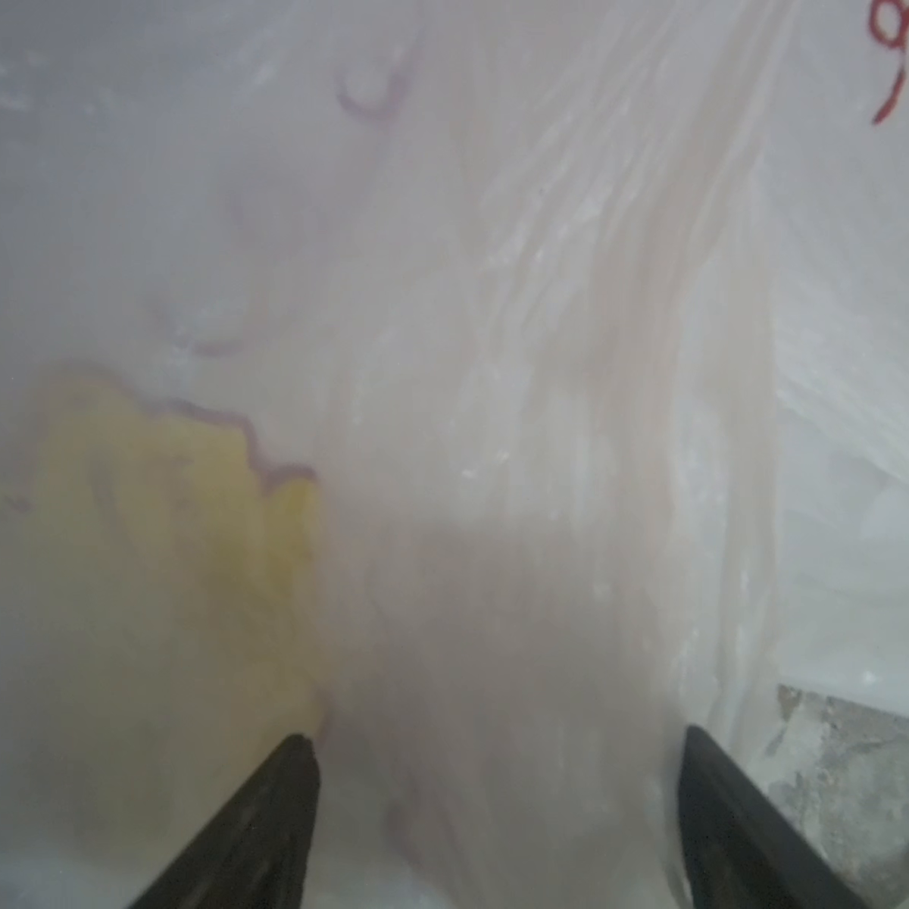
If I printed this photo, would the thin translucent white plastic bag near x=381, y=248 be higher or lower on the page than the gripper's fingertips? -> higher
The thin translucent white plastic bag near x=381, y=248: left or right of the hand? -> left
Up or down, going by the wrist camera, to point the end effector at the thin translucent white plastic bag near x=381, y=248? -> up
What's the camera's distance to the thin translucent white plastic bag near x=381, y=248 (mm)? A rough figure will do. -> 114
